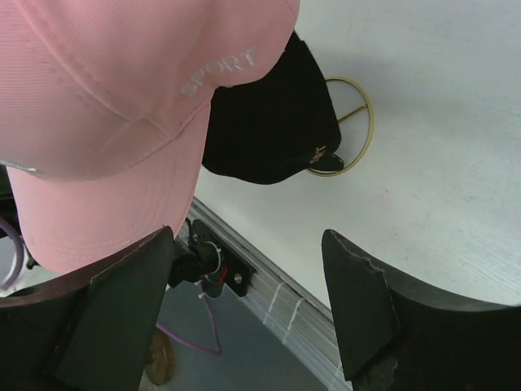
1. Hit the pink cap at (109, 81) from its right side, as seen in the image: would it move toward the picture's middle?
no
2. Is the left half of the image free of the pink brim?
no
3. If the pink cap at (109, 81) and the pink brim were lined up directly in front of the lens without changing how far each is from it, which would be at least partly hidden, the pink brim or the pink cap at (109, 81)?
the pink brim
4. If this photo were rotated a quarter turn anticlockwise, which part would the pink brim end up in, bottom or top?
bottom
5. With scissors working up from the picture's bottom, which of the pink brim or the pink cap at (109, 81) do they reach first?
the pink brim
